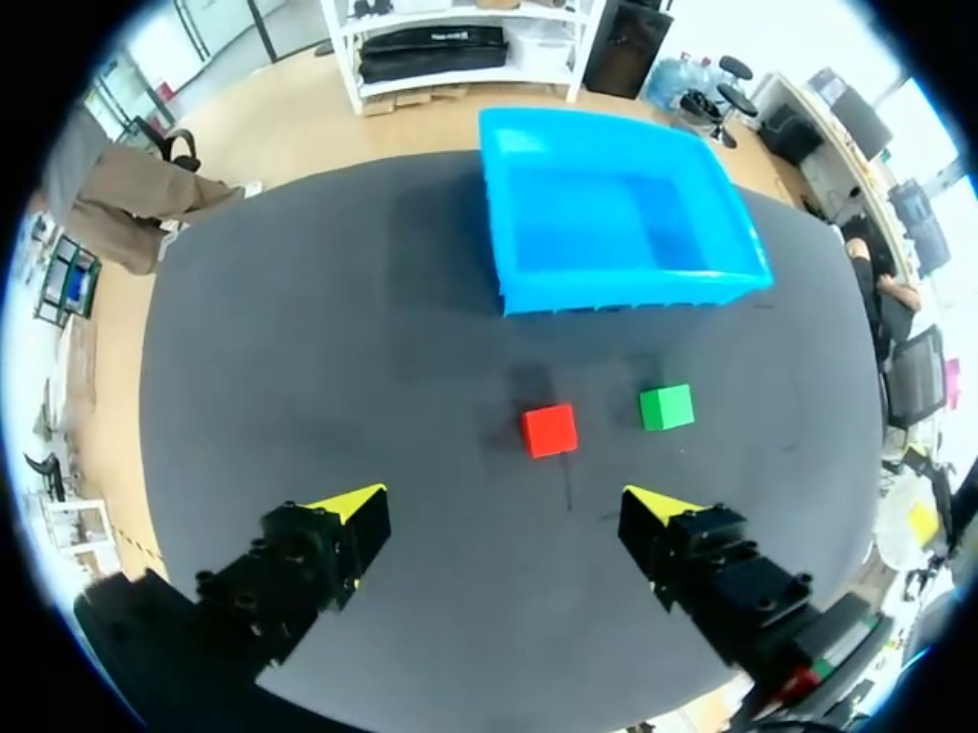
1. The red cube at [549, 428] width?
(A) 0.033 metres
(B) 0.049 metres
A
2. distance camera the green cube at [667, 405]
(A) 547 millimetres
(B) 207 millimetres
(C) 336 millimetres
B
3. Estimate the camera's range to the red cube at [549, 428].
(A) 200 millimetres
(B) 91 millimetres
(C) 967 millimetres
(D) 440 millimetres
A
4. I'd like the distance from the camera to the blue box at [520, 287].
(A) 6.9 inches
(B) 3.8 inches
A
